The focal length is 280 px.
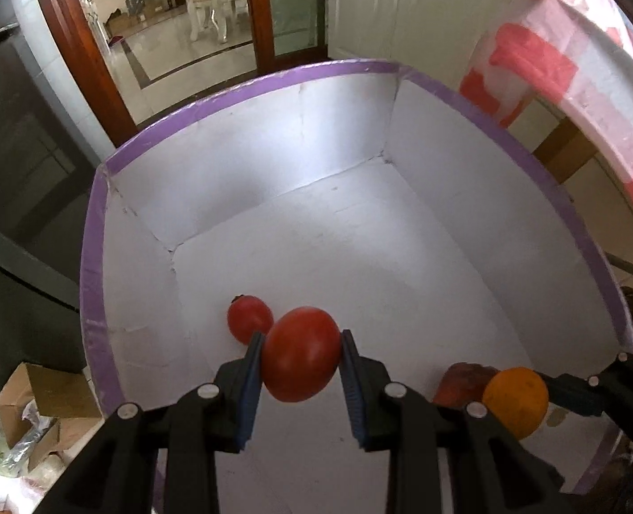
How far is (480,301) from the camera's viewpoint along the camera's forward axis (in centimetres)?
21.0

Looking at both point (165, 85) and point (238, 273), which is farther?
point (165, 85)

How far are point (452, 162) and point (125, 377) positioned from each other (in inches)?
10.34

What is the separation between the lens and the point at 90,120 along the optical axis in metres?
0.684

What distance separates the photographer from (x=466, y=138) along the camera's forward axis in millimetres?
174

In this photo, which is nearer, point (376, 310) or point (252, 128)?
point (252, 128)

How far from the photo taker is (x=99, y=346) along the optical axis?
86mm

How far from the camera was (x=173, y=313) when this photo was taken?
0.179 meters

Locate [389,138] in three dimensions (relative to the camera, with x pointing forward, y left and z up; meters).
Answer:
(0.252, -0.074, 0.120)

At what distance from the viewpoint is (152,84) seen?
1271 mm

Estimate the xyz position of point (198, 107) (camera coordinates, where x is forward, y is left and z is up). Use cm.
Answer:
(14.8, 7.5, 9.9)

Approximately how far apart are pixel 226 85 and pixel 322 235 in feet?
4.443

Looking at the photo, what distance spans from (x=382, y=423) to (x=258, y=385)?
0.166 feet

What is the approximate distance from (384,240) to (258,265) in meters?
0.109

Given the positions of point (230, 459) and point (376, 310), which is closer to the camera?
point (230, 459)

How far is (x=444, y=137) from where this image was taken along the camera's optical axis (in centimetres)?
19.3

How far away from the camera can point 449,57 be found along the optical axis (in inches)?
25.05

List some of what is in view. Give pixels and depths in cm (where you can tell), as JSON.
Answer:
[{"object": "orange", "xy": [515, 400]}, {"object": "reddish-brown fruit", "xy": [460, 380], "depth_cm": 15.0}, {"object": "smaller red tomato", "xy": [250, 320], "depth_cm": 17.7}, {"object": "large red tomato", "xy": [299, 358], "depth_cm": 9.9}]
